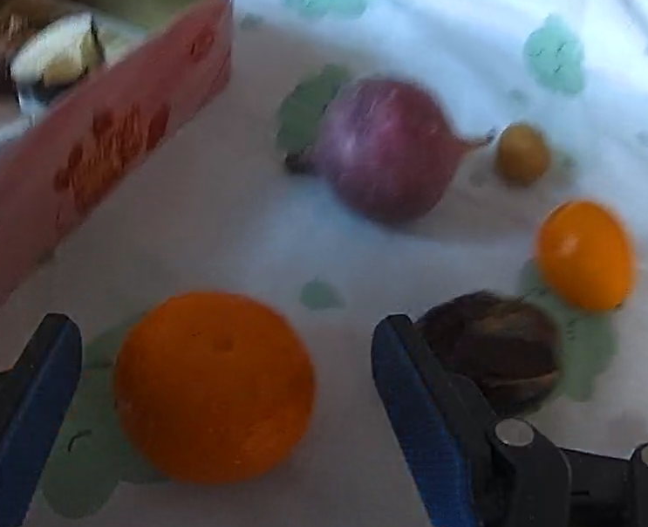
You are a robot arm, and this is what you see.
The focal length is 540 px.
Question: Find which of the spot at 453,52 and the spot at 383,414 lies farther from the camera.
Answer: spot at 453,52

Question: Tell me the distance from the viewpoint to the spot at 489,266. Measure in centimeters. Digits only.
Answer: 18.5

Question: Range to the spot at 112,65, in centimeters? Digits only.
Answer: 14.8

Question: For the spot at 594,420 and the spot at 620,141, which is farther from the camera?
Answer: spot at 620,141

